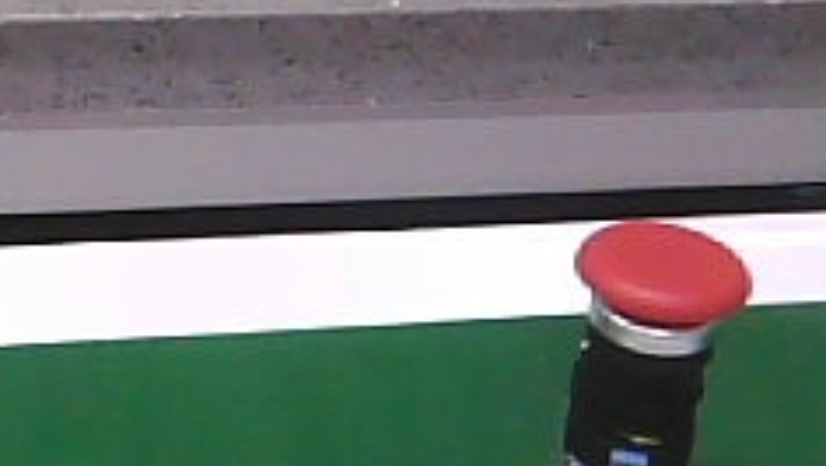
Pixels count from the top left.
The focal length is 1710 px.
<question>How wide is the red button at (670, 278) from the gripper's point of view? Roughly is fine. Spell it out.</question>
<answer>Four centimetres.</answer>
